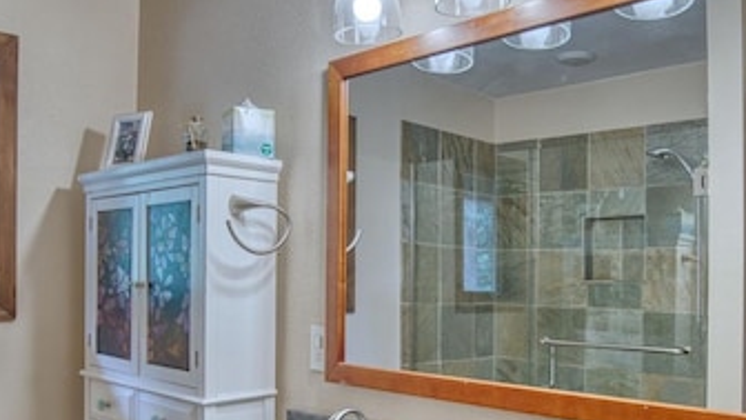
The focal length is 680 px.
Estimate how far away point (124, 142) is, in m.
2.19
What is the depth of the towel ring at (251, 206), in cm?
183.3
